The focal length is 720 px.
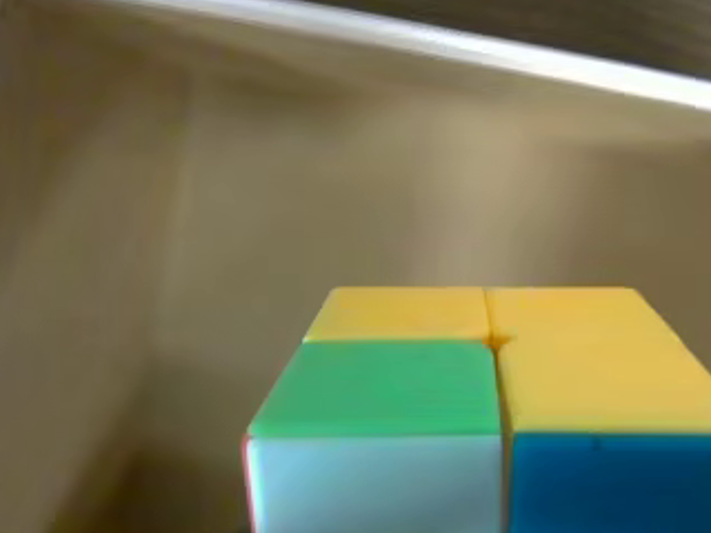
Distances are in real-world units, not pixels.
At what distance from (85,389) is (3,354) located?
42mm

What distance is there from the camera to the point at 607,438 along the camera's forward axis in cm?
6.4

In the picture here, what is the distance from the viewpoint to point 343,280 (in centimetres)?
23.6

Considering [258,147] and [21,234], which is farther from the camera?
[258,147]

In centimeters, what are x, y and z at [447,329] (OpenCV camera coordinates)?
(1.2, 0.8, 9.3)

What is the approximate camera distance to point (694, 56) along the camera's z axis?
0.688 ft

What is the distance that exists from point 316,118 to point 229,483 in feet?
0.404

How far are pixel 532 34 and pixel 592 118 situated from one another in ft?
0.180

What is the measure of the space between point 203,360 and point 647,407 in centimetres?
19.7

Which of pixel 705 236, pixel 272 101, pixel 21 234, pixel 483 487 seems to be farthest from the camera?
pixel 272 101

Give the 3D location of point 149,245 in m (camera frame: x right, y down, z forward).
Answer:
(-0.062, -0.006, 0.237)

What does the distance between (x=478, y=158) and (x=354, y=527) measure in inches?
6.62

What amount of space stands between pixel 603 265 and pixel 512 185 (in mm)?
38

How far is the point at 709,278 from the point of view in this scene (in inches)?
8.23

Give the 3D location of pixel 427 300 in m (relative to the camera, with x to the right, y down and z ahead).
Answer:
(0.011, 0.005, 0.107)

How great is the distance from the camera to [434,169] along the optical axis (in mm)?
227

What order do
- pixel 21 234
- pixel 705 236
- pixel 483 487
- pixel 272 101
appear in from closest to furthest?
pixel 483 487, pixel 21 234, pixel 705 236, pixel 272 101

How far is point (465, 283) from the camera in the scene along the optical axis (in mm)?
227

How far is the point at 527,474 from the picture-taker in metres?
0.066

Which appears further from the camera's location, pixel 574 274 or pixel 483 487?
pixel 574 274

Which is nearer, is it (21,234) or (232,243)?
(21,234)

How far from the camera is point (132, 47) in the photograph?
0.679 ft

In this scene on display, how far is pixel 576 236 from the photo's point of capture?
218 mm
